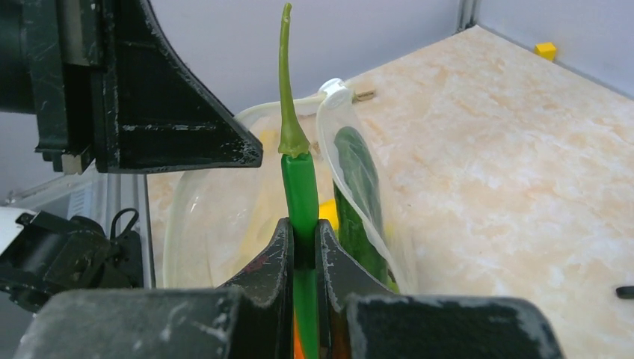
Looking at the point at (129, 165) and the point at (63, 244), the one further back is the point at (63, 244).
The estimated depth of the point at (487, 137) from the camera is 465 millimetres.
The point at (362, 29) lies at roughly 634 millimetres from the camera.
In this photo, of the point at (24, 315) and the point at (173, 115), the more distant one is the point at (24, 315).
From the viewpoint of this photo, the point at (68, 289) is 300 millimetres away.
